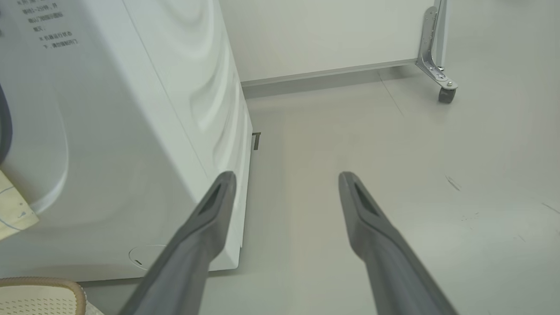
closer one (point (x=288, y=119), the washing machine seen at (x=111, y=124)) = washing machine seen at (x=111, y=124)
